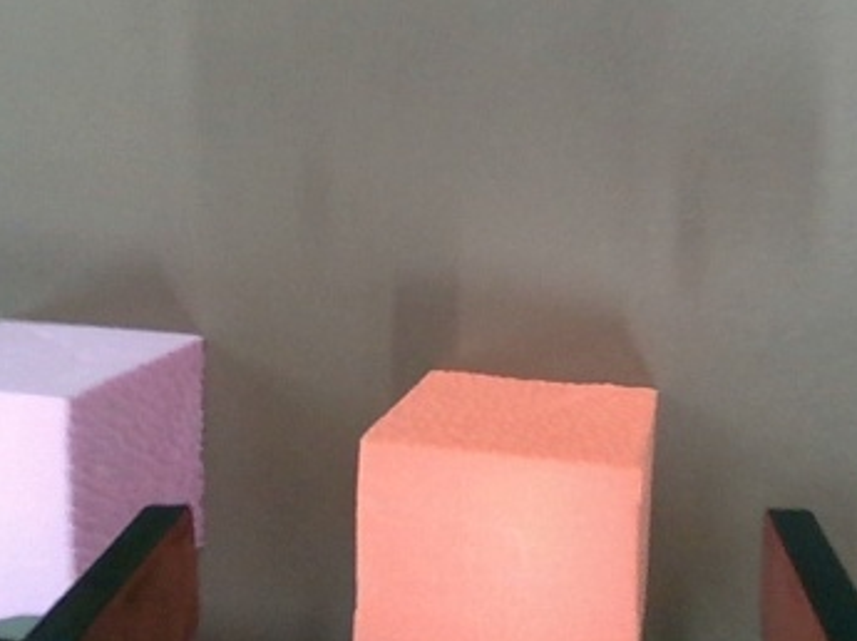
[INFO] side shift to align with the orange cube at (500, 557) (mm): right by 3
[INFO] forward gripper travel left to the orange cube at (500, 557) (mm): 24
